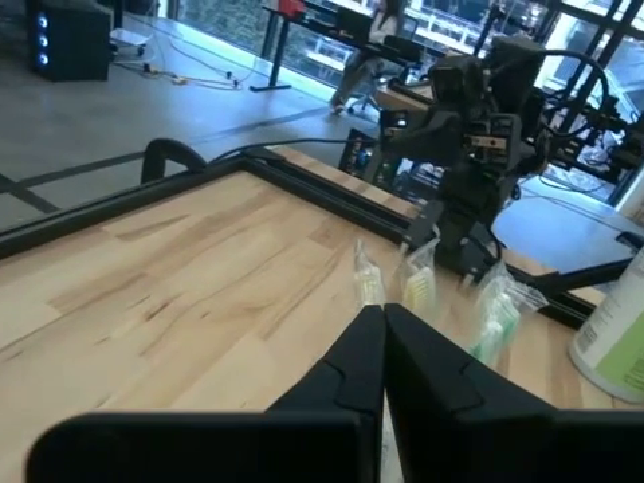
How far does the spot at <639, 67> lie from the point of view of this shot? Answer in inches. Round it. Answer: It's about 154 in away.
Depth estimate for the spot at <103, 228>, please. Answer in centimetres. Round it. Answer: About 51 cm.
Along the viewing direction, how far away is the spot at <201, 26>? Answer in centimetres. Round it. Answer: Maybe 526 cm.
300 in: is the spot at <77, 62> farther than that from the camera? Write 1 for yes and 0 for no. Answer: 0
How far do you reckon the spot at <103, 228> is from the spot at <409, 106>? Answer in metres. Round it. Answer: ~1.62 m
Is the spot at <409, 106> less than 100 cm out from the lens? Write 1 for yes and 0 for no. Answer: 0
